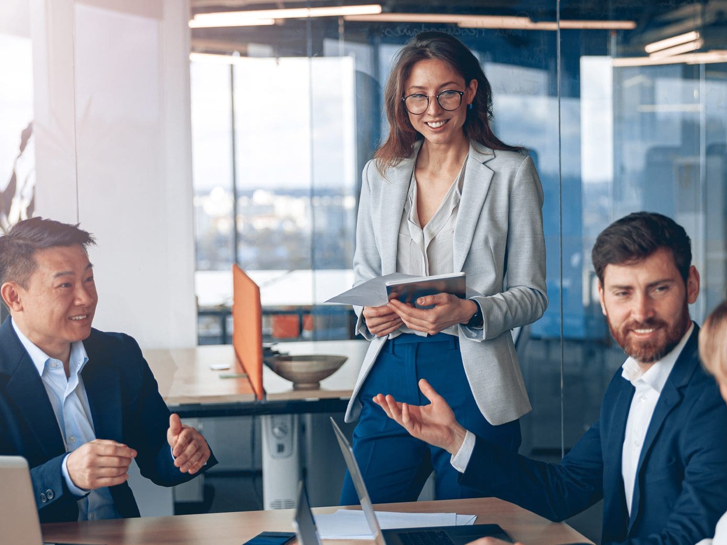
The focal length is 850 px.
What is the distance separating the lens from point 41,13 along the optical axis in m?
3.13

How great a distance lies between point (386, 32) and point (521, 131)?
28.2 inches

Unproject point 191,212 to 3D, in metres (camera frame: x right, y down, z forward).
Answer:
(-0.68, -0.23, 3.37)

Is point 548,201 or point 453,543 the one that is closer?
point 453,543

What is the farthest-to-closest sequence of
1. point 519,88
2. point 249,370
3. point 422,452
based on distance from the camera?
point 519,88 → point 249,370 → point 422,452

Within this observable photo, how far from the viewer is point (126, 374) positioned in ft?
6.60

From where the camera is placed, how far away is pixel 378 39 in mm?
3543

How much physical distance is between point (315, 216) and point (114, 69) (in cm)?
98

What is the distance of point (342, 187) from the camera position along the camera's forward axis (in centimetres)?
359

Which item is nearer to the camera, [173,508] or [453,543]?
[453,543]

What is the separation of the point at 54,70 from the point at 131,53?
0.28m

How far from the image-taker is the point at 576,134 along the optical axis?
3750 mm

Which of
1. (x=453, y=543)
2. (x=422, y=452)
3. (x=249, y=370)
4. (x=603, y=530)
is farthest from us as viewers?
(x=249, y=370)

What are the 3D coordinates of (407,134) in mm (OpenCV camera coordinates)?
(116, -360, 2216)

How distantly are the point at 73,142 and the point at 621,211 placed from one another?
2339 mm

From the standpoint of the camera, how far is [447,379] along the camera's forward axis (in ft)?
6.69

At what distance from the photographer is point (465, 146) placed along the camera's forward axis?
220cm

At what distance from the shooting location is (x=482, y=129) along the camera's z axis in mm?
2201

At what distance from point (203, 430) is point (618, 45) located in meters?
2.43

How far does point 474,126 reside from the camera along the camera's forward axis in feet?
7.23

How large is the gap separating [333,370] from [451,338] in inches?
44.9

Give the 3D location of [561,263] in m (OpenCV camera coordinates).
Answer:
(0.90, -0.04, 3.83)

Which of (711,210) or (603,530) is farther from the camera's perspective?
(711,210)
